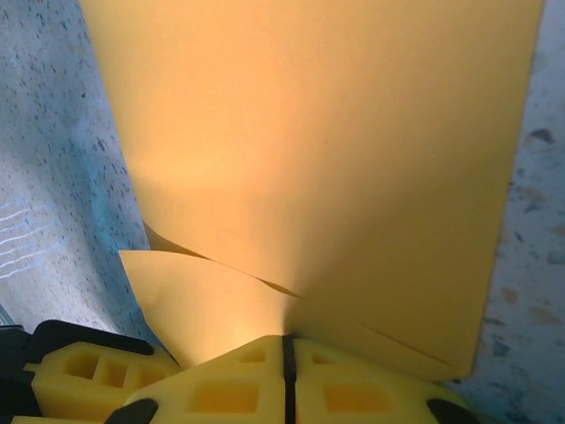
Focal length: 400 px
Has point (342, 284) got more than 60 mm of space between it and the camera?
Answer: yes
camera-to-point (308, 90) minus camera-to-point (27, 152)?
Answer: -129 mm
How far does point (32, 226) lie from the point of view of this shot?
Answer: 240 mm
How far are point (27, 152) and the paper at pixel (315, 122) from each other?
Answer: 183 mm
